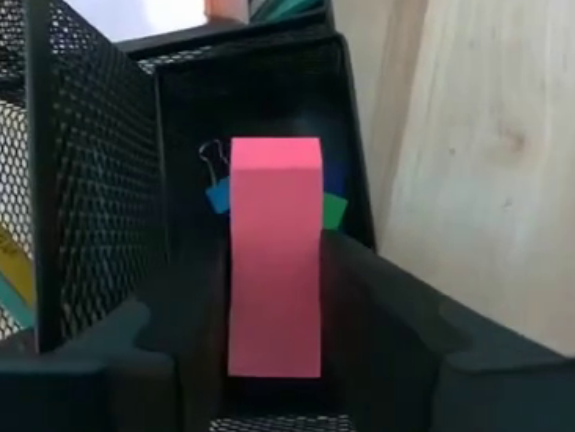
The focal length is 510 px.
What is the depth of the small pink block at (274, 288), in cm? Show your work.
Physical size ≈ 4.7 cm
Edge pixels: (274, 375), (276, 138)
Apparent size = √((276 − 274)² + (375 − 138)²) = 237 px
Depth = focal length × physical size ÷ apparent size = 510 × 4.7 ÷ 237 = 10.1 cm
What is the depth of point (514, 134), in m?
0.162
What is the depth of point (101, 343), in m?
0.063
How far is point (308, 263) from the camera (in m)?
0.097
